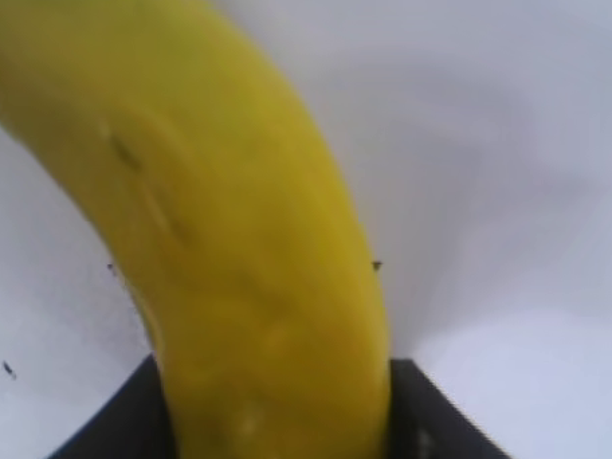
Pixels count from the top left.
Prompt: What's the camera depth reading for the spot at 423,407? Measure in inches.
Response: About 3.9 in.

Prompt: Kindly provide the distance between the spot at 448,74 and the spot at 246,15. Measure in inches.
Response: It's about 1.5 in.

Prompt: Can you tell how far the spot at 563,321 is from the camera? Measure in inches.
Response: I'd say 5.3 in.

Prompt: How far is the spot at 448,74 from where the picture was taken? Measure in inches.
Response: The spot at 448,74 sits about 4.8 in away.

